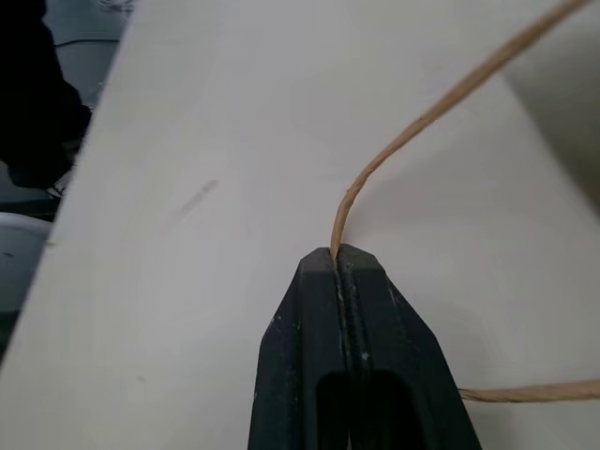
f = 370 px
Distance between the spot at column 376, row 307 and the spot at column 309, row 337 please
Report lengths in cm.
1.4 cm
Say which is more distant from the camera: the spot at column 256, row 353 or the spot at column 343, row 294.
The spot at column 256, row 353
Find the depth of the spot at column 309, row 337. Report lengths in cm.
6.3 cm
Distance from camera: which is greater, the spot at column 370, row 258 or the spot at column 356, row 356?
The spot at column 370, row 258
What's the depth to the spot at column 332, row 271 in cm?
7.8 cm
I'd like the distance from the camera to the spot at column 376, row 307. Report lengths in cm.
6.7 cm
What's the straight distance from the spot at column 256, row 353 over to the spot at column 370, row 258 in cm?
4.0 cm
